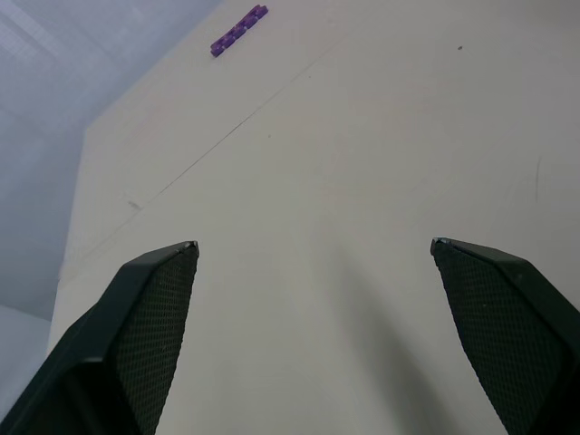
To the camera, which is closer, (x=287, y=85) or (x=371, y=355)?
(x=371, y=355)

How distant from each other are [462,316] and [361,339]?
82mm

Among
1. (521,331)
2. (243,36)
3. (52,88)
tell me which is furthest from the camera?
(52,88)

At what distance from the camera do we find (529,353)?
63mm

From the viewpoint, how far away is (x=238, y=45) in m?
0.502

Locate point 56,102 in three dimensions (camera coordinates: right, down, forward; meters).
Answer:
(-0.511, -0.252, 0.786)

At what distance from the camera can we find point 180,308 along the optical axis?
0.088 m

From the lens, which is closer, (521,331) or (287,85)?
(521,331)

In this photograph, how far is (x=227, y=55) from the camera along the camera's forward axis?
0.506 metres

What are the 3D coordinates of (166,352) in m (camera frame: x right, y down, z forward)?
(-0.026, 0.030, 0.076)

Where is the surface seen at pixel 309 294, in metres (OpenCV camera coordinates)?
(0.013, 0.042, 0.192)

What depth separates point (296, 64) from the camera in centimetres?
36.4

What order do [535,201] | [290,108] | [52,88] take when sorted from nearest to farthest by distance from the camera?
1. [535,201]
2. [290,108]
3. [52,88]

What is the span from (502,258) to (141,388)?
7.7cm

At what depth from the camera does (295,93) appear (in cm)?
33.1

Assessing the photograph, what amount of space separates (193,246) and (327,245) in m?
0.117

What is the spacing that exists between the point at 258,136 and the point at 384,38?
0.448ft

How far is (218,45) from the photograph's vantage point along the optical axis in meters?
0.527

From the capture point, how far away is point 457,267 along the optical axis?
3.47 inches

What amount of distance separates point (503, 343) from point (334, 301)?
0.374 feet

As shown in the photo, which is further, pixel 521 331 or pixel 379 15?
pixel 379 15

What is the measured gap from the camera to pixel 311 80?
0.329 meters

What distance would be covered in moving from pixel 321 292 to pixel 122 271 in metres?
0.131
